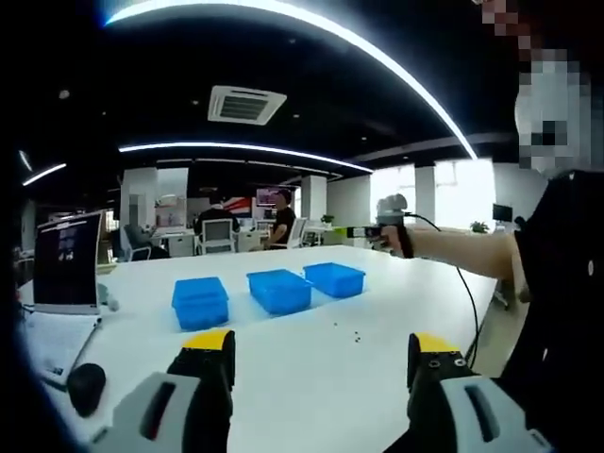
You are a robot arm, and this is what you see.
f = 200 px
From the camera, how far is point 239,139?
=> 3.224 m
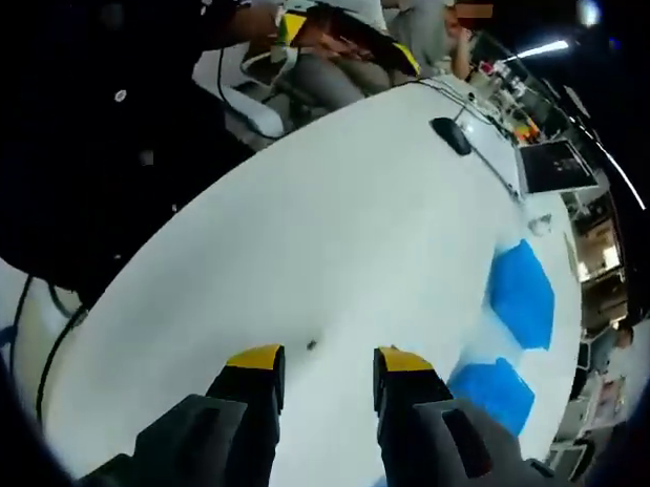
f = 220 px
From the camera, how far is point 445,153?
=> 0.335 m
